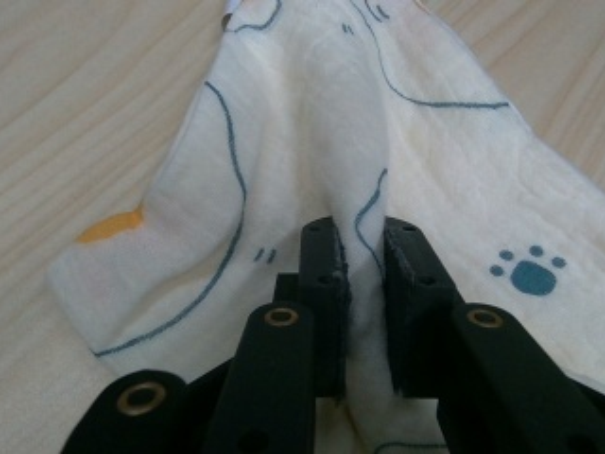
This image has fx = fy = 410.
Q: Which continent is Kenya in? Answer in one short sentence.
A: Kenya is in Africa.
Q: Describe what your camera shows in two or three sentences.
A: My black gripper is at the bottom of the view, with a white cloth pinched up between its two fingers. The cloth has blue line drawings, a paw print and a patch of orange, and it lies on a pale surface with a wood grain.
Q: Can you tell how far the spot at 458,69 is from the camera? Roughly is fine.
A: about 13 cm
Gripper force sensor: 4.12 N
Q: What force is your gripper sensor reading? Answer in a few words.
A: 4.12 N
Q: I want to know how far the spot at 282,190 is from the camera. Roughly is fine.
A: about 11 cm
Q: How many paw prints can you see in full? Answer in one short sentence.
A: I can see one full paw print.
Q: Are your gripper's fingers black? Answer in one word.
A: Yes
